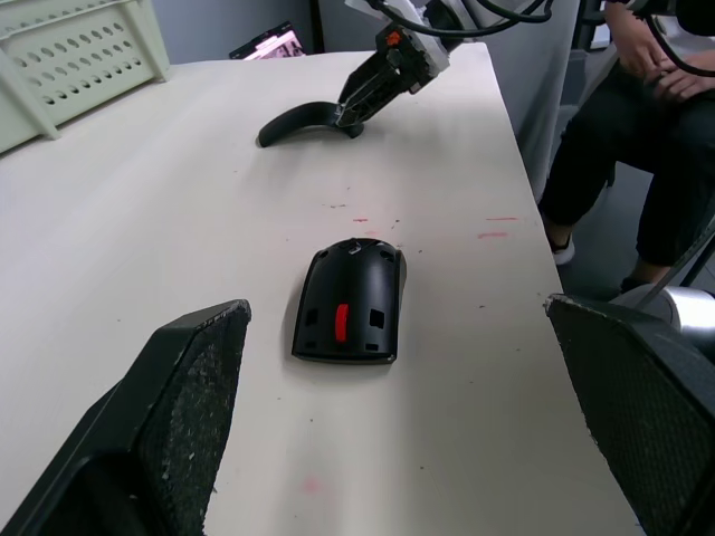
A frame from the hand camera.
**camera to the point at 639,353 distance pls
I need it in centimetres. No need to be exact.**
Approx. 7 cm

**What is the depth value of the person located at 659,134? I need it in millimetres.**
Approx. 891 mm

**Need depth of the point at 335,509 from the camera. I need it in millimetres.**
Approx. 185 mm

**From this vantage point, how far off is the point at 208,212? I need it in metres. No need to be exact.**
Approx. 0.38 m

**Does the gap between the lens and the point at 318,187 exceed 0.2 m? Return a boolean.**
True

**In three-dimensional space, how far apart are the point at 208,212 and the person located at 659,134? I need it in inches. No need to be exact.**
Approx. 37 in

